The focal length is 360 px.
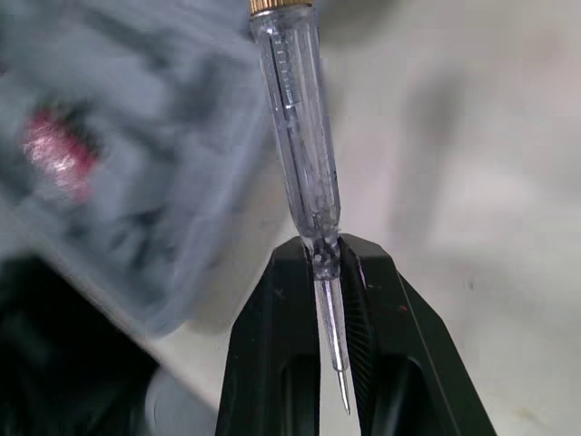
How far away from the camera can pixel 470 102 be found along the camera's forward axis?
10.2cm

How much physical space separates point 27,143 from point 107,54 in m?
0.065

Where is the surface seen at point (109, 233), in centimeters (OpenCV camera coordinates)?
(-8.2, 0.7, 16.0)

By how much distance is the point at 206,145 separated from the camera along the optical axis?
0.429 feet

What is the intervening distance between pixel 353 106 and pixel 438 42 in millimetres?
30

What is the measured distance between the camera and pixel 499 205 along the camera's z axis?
10.4cm

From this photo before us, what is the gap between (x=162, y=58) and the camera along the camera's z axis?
5.12 inches

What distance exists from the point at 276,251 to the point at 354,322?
0.92 inches

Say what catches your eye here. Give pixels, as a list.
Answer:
- clear-handled tester screwdriver [300,145]

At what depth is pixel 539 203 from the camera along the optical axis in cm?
10.0

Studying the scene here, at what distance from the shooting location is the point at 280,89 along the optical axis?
0.238ft

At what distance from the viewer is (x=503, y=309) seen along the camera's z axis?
0.107 meters

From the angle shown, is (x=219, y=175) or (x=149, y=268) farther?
(x=149, y=268)

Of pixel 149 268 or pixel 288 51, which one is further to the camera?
pixel 149 268

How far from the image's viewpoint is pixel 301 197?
84 millimetres

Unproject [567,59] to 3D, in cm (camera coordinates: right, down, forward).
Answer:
(7.2, -4.2, 9.2)

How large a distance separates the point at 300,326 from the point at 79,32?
0.512 feet

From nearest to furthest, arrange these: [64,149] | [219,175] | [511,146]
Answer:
1. [511,146]
2. [219,175]
3. [64,149]
